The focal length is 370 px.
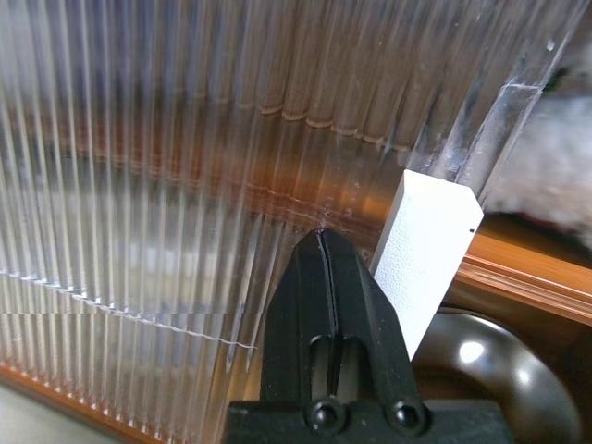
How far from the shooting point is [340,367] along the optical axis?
0.235 feet

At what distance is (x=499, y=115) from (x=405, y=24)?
0.115 ft

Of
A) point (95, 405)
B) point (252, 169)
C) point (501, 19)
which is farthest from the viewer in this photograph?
point (95, 405)

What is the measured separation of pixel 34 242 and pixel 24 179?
0.099 feet

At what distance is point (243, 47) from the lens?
0.349 ft

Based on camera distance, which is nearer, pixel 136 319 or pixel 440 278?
pixel 440 278

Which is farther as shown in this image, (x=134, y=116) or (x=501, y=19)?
(x=134, y=116)

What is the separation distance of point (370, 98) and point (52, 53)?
0.108 m

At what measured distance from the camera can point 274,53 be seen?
105mm

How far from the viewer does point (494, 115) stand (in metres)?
0.097

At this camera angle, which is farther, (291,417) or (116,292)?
(116,292)

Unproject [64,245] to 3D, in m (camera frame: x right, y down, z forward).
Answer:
(-0.100, 0.010, 0.160)

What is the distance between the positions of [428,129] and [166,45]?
0.083 meters

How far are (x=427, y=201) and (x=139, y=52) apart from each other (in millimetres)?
98

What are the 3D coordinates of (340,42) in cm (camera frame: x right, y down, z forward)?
(1.4, -4.9, 9.9)

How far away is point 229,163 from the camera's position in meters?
0.123

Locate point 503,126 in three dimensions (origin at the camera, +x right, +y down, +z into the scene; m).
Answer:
(0.058, -0.026, 0.099)

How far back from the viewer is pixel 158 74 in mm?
116

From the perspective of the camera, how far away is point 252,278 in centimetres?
13.8

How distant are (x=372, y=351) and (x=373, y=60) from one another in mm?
75

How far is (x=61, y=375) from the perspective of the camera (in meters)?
0.193

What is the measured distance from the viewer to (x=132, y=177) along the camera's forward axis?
0.135m

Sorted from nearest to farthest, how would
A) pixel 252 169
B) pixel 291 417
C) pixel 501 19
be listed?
pixel 291 417 → pixel 501 19 → pixel 252 169
